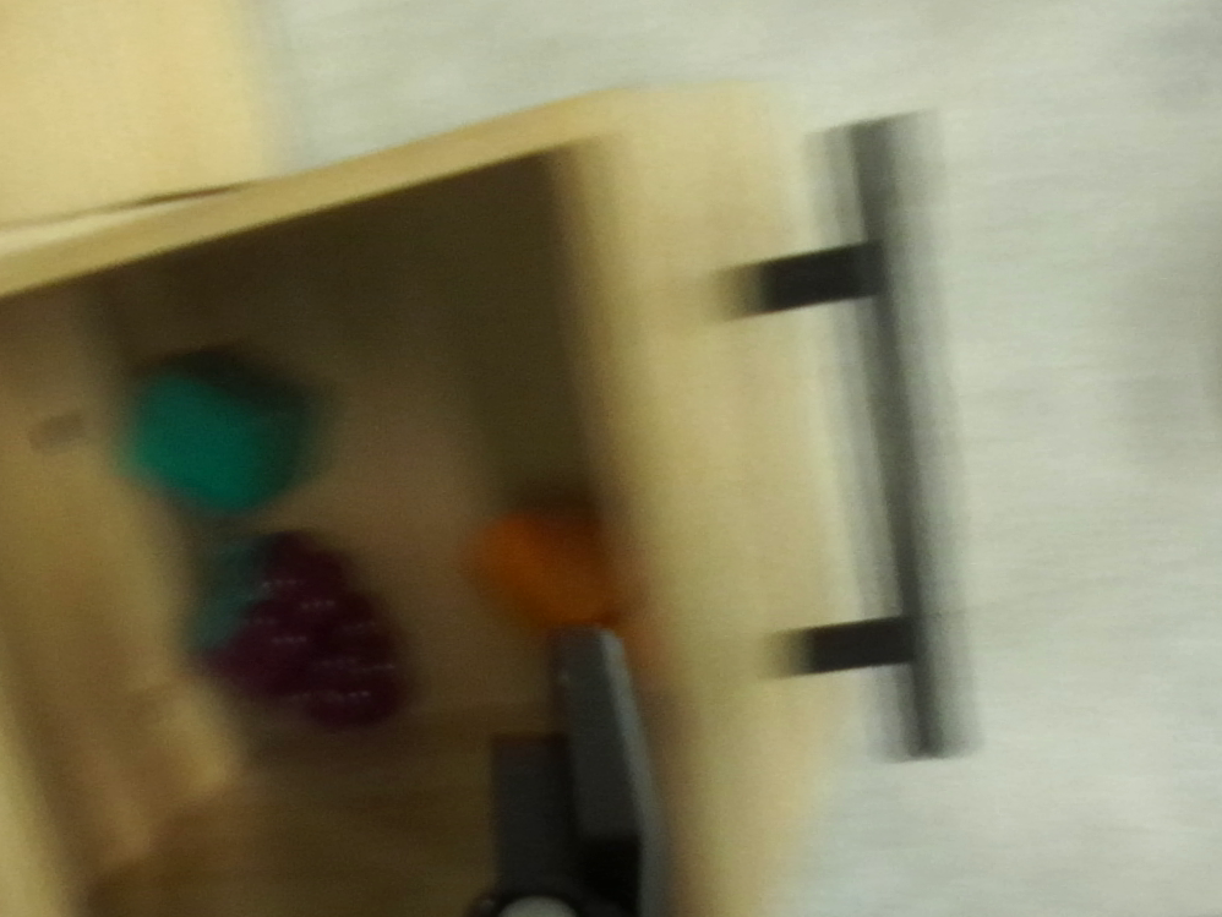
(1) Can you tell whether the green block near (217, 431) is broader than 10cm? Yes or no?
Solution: No
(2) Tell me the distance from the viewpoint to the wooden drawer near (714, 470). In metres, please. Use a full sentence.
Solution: Looking through the camera, the wooden drawer near (714, 470) is about 0.219m away.
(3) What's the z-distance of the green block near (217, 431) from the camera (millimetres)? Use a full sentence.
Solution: Looking through the camera, the green block near (217, 431) is about 346mm away.
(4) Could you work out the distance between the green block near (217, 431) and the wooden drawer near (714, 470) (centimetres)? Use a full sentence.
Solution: A string stretched from the green block near (217, 431) to the wooden drawer near (714, 470) would measure 17.0cm.
